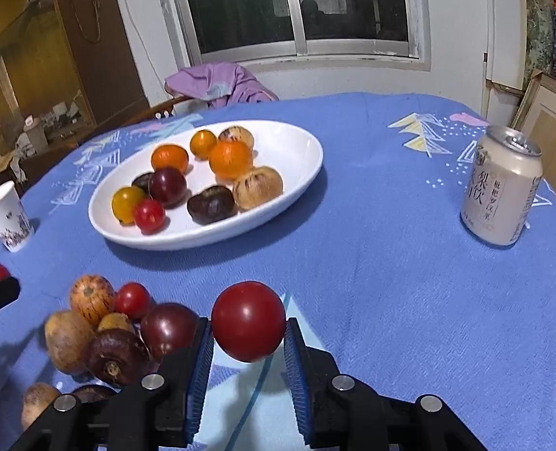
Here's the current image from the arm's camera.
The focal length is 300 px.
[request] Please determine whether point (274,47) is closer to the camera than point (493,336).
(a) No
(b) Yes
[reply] a
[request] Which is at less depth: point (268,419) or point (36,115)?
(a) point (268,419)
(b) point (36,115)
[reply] a
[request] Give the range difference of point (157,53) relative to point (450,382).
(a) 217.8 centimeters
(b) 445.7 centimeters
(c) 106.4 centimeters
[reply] c
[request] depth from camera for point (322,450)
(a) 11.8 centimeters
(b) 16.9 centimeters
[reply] a
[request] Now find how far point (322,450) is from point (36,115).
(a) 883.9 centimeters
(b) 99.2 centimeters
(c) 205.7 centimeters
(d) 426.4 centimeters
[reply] c
